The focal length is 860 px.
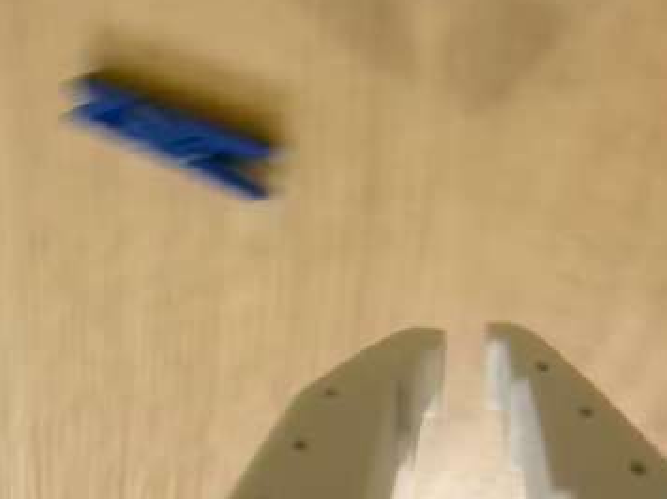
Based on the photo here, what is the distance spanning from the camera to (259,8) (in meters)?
0.147

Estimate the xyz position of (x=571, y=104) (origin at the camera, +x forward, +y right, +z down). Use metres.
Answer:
(0.130, 0.037, -0.022)

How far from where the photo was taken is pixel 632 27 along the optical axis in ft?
0.395

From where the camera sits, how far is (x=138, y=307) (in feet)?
0.634

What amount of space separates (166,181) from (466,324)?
6.7cm

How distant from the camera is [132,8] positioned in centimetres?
15.9

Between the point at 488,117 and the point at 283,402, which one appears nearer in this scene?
the point at 488,117

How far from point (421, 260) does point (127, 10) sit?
74 millimetres

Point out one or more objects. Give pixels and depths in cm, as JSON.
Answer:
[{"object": "peg", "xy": [170, 134], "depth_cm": 16.1}]

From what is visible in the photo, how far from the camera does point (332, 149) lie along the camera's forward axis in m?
0.153

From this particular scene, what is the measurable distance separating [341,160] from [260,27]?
0.028m

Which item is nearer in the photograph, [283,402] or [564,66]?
[564,66]

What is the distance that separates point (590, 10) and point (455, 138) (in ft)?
0.106

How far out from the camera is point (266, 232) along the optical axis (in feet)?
0.550

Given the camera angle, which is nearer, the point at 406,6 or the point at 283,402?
the point at 406,6

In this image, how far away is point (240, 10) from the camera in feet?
0.489

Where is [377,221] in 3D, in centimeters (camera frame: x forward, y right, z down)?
(15.5, 0.8, -0.5)

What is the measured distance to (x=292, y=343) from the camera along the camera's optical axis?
6.95 inches
